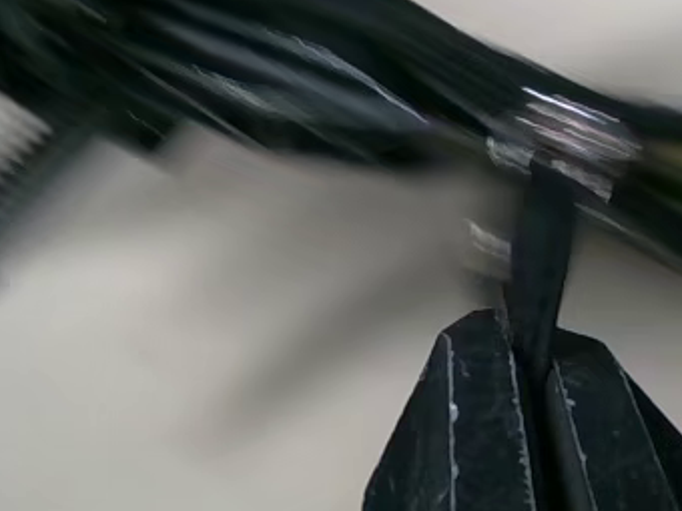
* **Distance (the point at (x=488, y=321), the zipper slider located at (x=560, y=143)):** 1 inch
* **the zipper slider located at (x=560, y=143) z distance from camera:** 4 inches
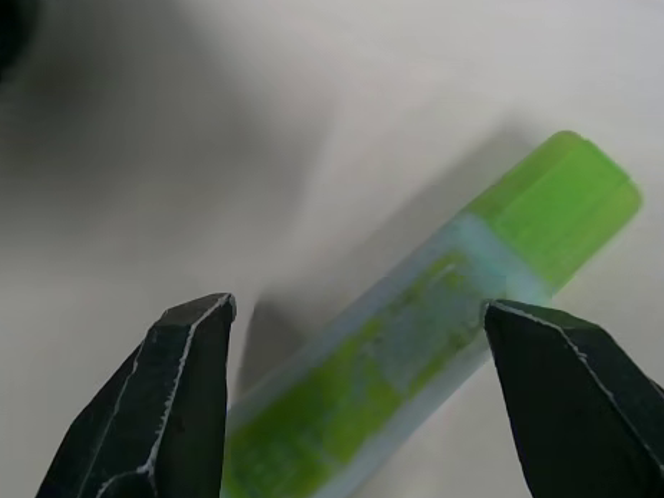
* **Distance (the point at (x=438, y=406), the point at (x=227, y=112)):** 4 inches
* **the highlighter located at (x=438, y=339) z distance from camera:** 4 inches
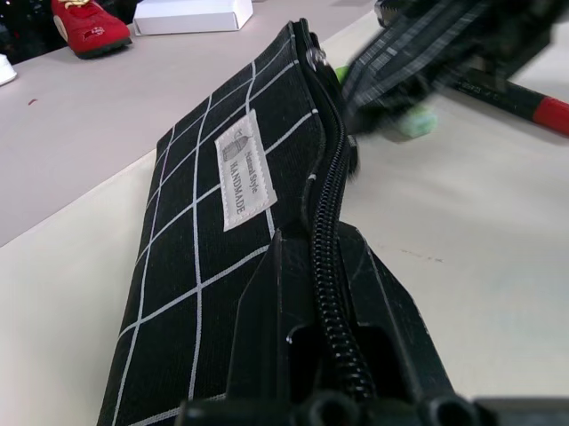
* **Distance (the red marker located at (x=533, y=108), the small white label located at (x=242, y=169)):** 8 inches
* **the zipper located at (x=331, y=223) z distance from camera:** 3 inches
